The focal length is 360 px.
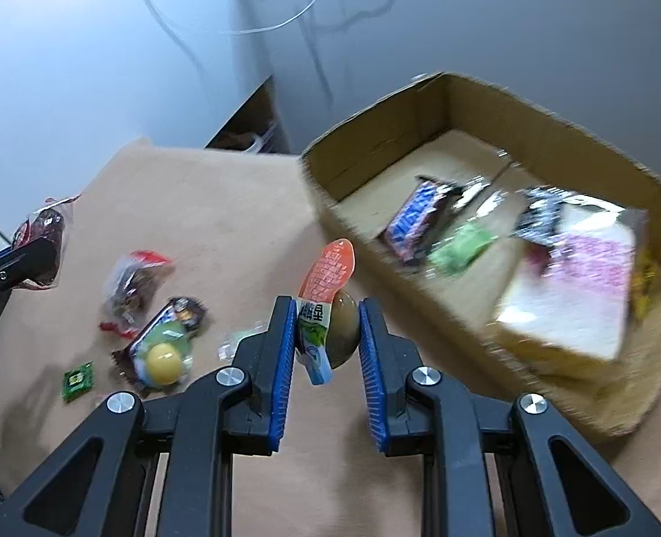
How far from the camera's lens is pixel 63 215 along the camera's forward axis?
0.184 metres

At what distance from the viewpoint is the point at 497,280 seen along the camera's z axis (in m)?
0.224

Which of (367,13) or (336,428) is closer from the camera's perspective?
(336,428)

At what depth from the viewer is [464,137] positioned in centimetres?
29.7

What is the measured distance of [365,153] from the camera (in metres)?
0.277

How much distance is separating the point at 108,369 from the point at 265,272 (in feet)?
0.514

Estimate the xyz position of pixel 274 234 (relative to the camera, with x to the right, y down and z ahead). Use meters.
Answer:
(-0.045, -0.027, 0.287)

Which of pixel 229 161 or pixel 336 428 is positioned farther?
pixel 229 161

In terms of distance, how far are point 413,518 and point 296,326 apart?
0.144 metres

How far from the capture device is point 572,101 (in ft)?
1.612

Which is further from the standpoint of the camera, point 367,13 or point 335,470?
point 367,13

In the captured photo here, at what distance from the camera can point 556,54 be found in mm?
435

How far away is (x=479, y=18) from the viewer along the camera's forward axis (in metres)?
0.448

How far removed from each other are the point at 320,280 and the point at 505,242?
0.179 m

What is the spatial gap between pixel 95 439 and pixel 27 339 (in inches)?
13.89

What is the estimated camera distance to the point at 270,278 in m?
0.265

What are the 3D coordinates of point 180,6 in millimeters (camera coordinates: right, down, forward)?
(-252, -425, 435)

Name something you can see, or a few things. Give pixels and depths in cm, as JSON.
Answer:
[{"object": "brown egg", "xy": [335, 269], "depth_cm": 11.7}, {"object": "green candy", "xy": [466, 246], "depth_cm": 23.8}, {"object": "green sachet", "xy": [79, 379], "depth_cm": 23.2}, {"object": "bag", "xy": [45, 222], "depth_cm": 17.0}, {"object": "open cardboard box", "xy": [356, 141], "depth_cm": 26.2}]
